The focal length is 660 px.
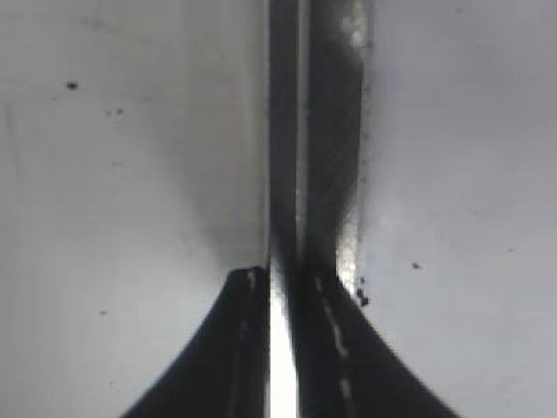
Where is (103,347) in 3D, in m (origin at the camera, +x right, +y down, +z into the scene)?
(-0.032, 0.026, 0.125)

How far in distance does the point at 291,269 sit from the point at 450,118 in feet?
0.122

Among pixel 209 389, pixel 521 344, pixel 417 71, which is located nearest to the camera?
pixel 209 389

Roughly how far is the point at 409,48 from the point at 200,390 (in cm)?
5.9

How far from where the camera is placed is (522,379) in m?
0.130

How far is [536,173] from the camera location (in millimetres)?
113

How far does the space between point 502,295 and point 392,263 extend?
0.021 m

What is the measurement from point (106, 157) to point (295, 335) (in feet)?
0.152

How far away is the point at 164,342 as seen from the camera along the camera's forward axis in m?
0.124

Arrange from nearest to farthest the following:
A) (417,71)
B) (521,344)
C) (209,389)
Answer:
1. (209,389)
2. (417,71)
3. (521,344)

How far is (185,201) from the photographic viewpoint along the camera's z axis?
0.112 meters

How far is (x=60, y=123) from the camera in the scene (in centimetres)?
10.5

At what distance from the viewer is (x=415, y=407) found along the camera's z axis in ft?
0.257

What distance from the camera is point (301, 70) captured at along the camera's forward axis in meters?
0.102

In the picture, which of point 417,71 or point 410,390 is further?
point 417,71

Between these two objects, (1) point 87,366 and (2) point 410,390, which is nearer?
(2) point 410,390

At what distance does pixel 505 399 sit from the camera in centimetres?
13.3

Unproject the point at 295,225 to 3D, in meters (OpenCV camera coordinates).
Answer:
(0.003, 0.003, 0.113)

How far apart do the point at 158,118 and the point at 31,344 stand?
51 millimetres

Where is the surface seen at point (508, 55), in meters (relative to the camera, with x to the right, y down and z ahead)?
(0.036, -0.024, 0.103)

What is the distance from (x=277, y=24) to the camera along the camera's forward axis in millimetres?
99

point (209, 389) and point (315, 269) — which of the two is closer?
point (209, 389)

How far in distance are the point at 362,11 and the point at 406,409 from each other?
0.185 feet
